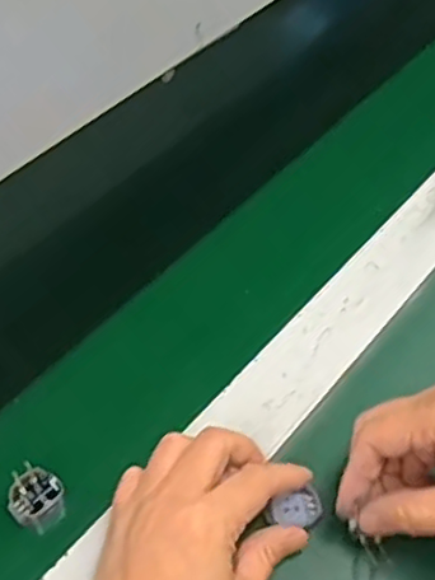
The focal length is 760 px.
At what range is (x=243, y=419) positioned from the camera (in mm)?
449

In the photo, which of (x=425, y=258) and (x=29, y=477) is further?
(x=425, y=258)

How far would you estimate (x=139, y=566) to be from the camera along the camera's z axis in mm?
349

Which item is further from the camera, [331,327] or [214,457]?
[331,327]

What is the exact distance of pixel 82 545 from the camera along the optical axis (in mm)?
412

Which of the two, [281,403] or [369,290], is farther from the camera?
[369,290]

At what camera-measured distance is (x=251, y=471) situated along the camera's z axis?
383 mm

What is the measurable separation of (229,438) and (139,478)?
0.166 feet

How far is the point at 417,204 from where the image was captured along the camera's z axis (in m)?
0.568

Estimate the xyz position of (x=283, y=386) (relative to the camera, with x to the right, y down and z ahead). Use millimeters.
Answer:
(40, 58, 466)

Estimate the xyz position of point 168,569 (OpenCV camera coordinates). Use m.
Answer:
(-0.021, 0.121, 0.340)

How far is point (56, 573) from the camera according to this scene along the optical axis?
1.314ft

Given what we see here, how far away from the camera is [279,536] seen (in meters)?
0.397

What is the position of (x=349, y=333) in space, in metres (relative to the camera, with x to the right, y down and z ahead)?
(0.085, 0.028, 0.494)

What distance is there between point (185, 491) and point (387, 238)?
0.258 metres

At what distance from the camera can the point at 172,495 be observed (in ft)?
1.179

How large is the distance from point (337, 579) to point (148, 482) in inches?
4.69

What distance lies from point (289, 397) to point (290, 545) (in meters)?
0.091

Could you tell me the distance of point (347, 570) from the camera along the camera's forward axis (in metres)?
0.421

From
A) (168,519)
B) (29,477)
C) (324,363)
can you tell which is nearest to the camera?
(168,519)

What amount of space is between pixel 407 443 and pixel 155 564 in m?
0.130

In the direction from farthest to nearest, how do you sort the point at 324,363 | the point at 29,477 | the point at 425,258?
the point at 425,258, the point at 324,363, the point at 29,477

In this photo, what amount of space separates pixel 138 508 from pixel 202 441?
1.75 inches
